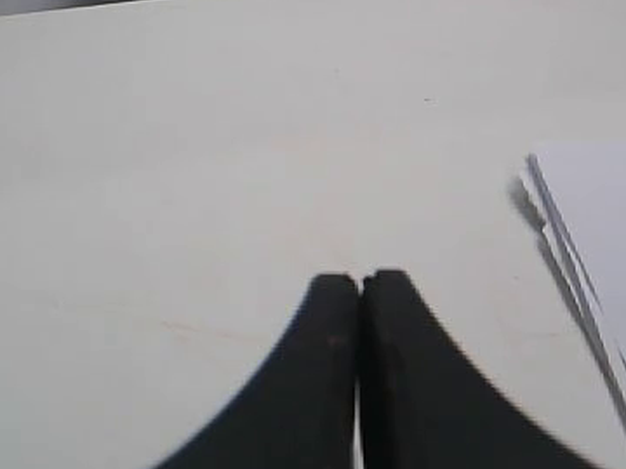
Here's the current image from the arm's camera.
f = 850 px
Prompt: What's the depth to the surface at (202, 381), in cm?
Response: Maybe 35.7 cm.

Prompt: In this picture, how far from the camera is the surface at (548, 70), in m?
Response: It's about 0.521 m away.

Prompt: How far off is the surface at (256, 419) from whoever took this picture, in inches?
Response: 3.2 in.

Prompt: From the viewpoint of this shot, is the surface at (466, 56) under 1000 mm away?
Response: yep

